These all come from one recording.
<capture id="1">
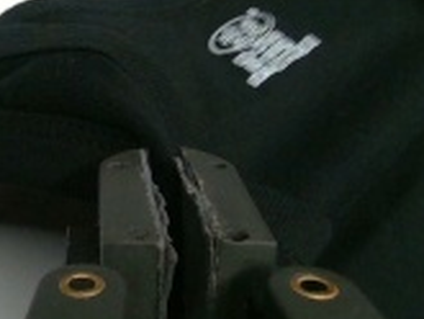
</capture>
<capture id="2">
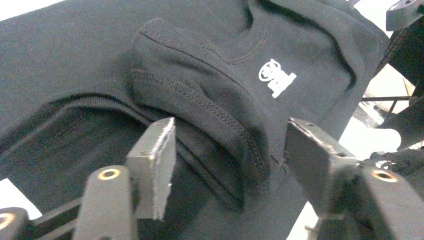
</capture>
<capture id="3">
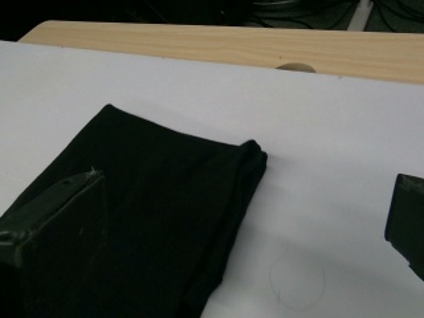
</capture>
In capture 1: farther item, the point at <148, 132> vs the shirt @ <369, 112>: shirt @ <369, 112>
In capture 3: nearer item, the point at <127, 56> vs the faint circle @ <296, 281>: faint circle @ <296, 281>
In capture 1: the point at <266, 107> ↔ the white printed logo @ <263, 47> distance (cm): 2
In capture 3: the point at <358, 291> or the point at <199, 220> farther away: point at <199, 220>
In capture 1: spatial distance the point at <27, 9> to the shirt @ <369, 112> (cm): 10
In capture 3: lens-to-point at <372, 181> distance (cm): 19
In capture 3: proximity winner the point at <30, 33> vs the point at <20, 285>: point at <20, 285>
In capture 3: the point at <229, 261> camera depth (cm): 18
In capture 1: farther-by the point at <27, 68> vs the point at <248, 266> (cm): 4
